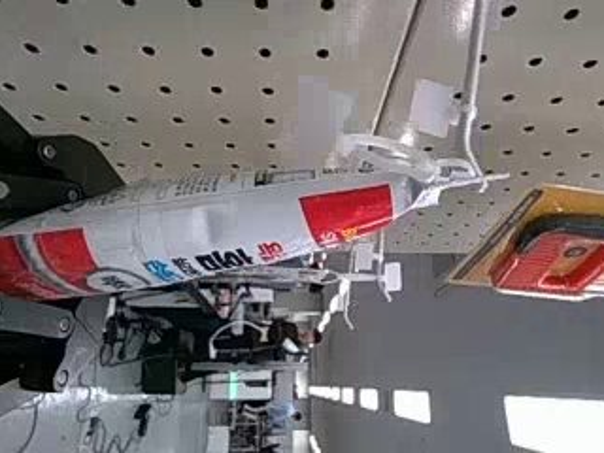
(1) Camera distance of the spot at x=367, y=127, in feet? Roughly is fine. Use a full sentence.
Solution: The estimated depth of the spot at x=367, y=127 from the camera is 1 ft.
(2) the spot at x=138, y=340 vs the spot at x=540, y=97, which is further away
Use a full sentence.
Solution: Of the spot at x=138, y=340 and the spot at x=540, y=97, the one sitting further away is the spot at x=138, y=340.
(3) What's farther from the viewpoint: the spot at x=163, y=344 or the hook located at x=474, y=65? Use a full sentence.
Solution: Comparing the hook located at x=474, y=65 and the spot at x=163, y=344, the more distant object is the spot at x=163, y=344.
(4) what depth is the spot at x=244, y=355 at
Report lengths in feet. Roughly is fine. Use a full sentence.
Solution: The spot at x=244, y=355 appears at a camera distance of 14 ft.
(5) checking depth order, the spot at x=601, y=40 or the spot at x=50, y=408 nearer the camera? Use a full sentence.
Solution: For the spot at x=601, y=40 versus the spot at x=50, y=408, closer to the camera is the spot at x=601, y=40.
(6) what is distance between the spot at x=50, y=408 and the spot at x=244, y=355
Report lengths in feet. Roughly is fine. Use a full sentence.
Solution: The actual distance between the spot at x=50, y=408 and the spot at x=244, y=355 is close to 7 ft.
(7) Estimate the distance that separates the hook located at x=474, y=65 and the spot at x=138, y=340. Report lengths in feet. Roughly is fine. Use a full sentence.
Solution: As the crow flies, the hook located at x=474, y=65 to the spot at x=138, y=340 is 13 ft.
